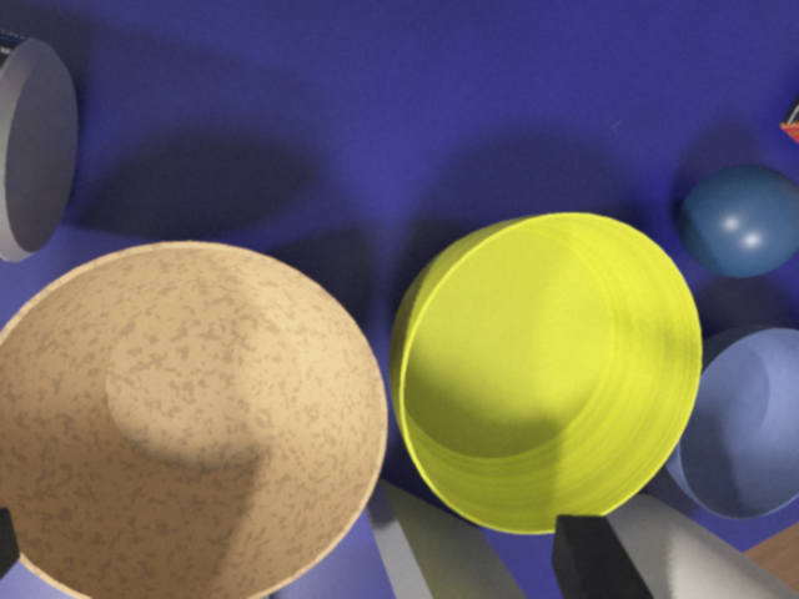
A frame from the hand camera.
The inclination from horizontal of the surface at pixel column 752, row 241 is 37°.
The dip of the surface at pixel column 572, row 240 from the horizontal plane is 76°.
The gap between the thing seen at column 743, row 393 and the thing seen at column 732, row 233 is 2.8 centimeters.
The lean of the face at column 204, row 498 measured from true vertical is 36°.
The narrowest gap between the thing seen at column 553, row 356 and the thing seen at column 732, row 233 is 3.6 centimeters.
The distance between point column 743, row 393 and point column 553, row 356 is 12.9 centimeters.
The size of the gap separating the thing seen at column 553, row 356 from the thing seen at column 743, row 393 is 2.0 centimeters.
